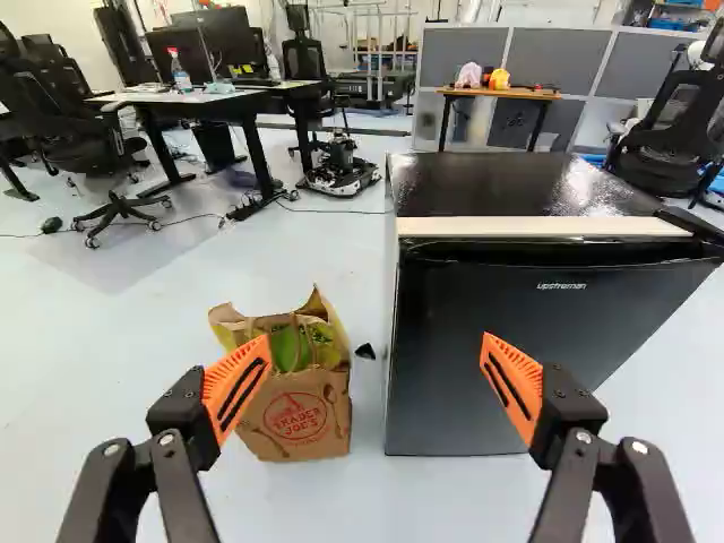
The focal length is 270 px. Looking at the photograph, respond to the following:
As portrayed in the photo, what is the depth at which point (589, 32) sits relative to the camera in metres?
2.18

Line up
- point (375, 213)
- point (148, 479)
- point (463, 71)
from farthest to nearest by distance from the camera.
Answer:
point (463, 71) > point (375, 213) > point (148, 479)

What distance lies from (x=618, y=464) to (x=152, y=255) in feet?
7.33

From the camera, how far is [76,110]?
4.639ft

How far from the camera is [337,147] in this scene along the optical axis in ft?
7.62

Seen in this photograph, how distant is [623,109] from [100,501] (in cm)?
381.5

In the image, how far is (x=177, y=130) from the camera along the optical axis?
4.27 m

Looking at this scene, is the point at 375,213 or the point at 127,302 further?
the point at 375,213

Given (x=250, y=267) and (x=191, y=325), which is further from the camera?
(x=250, y=267)

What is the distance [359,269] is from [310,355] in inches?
26.80

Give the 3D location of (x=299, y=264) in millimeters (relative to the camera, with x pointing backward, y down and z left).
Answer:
(-1631, -108, 448)

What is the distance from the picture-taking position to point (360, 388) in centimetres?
103.6

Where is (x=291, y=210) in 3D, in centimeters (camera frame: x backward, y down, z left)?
(-215.9, -56.9, 65.7)

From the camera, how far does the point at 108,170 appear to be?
1664 millimetres

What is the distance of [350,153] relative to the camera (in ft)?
7.83

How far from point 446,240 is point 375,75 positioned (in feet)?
19.11

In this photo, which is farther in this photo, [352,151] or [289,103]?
[352,151]

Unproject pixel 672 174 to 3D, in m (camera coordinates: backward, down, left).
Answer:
(-1.506, -0.620, -1.727)

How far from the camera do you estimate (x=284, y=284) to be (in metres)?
1.49

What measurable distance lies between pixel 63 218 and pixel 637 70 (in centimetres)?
500.8

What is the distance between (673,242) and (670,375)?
3.758ft

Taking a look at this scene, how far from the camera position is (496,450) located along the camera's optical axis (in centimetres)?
83.6

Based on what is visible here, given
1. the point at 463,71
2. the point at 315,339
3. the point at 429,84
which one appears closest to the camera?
the point at 315,339
